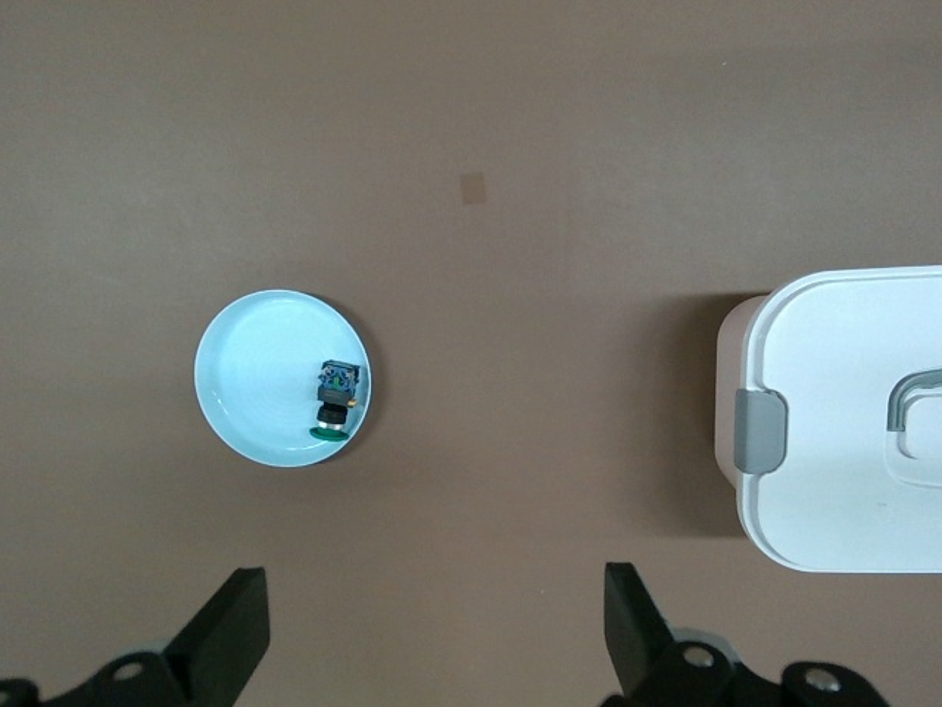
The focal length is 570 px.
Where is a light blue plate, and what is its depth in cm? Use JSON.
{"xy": [262, 349], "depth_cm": 60.1}
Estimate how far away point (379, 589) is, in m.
0.632
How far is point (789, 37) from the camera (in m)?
0.539
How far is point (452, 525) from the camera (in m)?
0.618
